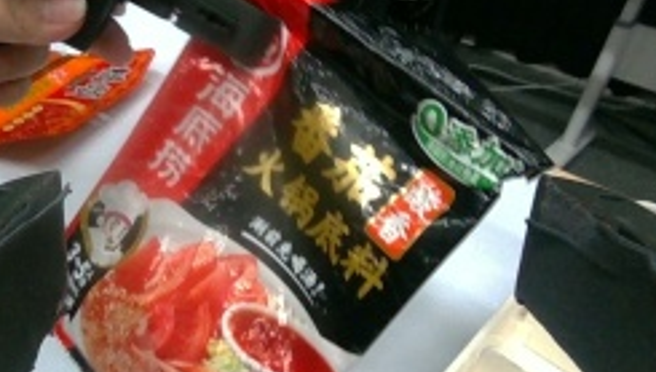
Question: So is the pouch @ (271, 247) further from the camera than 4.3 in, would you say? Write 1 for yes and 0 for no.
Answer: 1

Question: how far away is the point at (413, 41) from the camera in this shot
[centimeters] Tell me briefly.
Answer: In camera coordinates, the point at (413, 41) has a depth of 24.1 cm.

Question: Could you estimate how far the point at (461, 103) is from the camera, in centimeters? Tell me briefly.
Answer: The estimated depth of the point at (461, 103) from the camera is 21.7 cm.

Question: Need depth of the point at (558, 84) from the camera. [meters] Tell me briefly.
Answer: The camera sees the point at (558, 84) at a depth of 2.164 m.

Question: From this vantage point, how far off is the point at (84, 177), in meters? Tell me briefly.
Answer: Seen from the camera, the point at (84, 177) lies at a depth of 0.403 m.

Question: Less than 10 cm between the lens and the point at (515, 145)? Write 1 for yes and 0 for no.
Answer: 0

